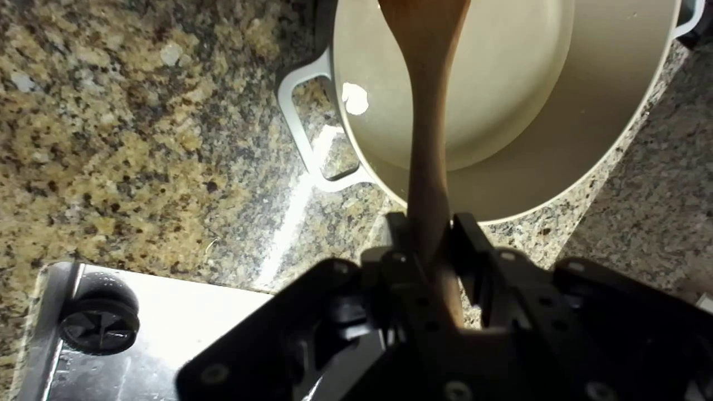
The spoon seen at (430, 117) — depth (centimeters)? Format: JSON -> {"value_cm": 17.3}
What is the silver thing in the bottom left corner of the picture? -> A metal sink
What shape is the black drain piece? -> Round
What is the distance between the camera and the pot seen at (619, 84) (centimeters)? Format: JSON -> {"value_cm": 31.7}
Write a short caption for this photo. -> Gripper holding a wooden spoon over a pot
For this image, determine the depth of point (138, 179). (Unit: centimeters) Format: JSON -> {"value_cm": 31.9}
